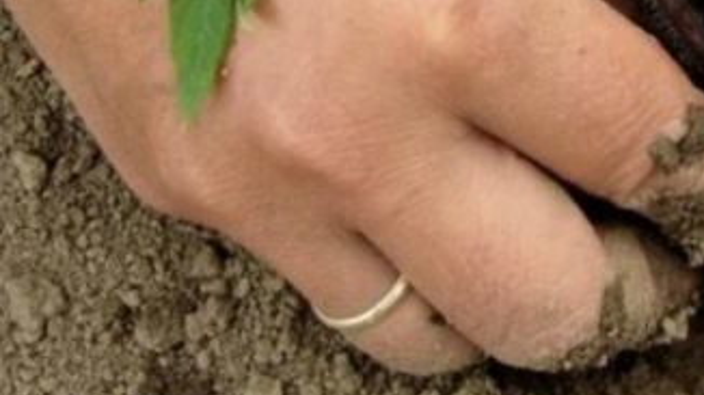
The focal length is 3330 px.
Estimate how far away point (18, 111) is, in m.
0.685
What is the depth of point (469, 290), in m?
0.607
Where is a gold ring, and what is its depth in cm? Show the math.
Position in the image: (370, 311)
Edge pixels: (329, 327), (409, 290)
Apparent size = sqrt((409 - 329)^2 + (327 - 290)^2) = 88 px
Physical size ≈ 1.6 cm
Distance from the camera = focal length * physical size / apparent size = 3330 * 1.6 / 88 = 60.5 cm
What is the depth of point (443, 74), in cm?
58.5
